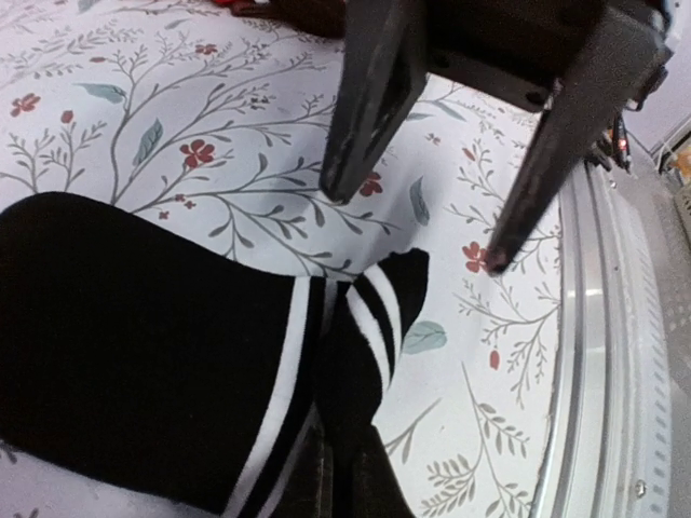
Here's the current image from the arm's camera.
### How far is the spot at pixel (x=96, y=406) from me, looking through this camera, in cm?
7 cm

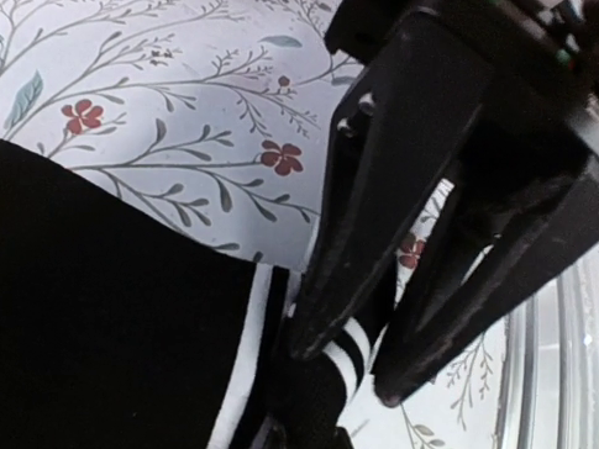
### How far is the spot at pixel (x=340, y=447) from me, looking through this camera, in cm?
8 cm

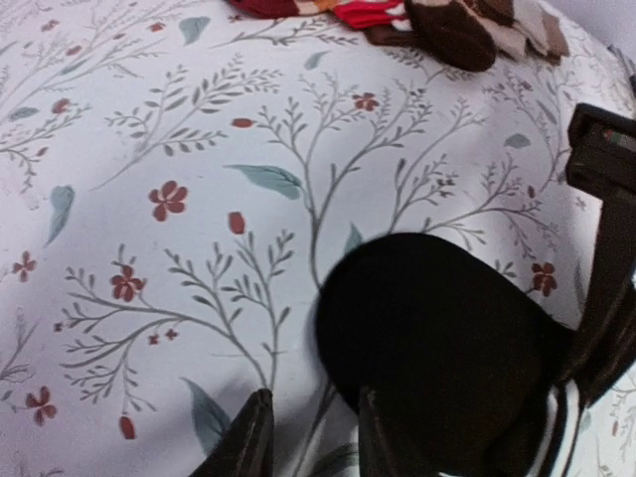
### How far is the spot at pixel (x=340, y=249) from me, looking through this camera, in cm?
12 cm

